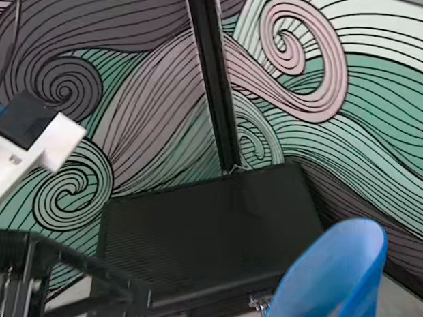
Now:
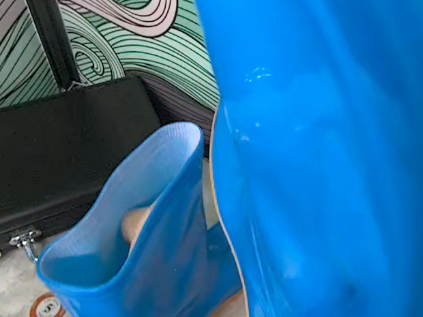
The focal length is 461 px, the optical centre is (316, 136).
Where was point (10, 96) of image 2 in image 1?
[180, 176]
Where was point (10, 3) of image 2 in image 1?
[191, 89]
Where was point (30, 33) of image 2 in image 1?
[204, 117]
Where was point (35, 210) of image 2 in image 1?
[194, 295]
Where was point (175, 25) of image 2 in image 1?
[342, 111]
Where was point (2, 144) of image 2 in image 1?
[168, 222]
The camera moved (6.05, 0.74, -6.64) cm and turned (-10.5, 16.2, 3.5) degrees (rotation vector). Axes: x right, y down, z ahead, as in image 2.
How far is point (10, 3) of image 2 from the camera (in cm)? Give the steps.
Match in image 1: (191, 89)
Lens distortion: small, but non-square pixels can throw off triangulation
Estimated depth: about 71.6 cm
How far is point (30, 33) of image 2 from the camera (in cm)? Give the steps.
Match in image 1: (204, 117)
Lens distortion: small, but non-square pixels can throw off triangulation
Estimated depth: about 76.1 cm
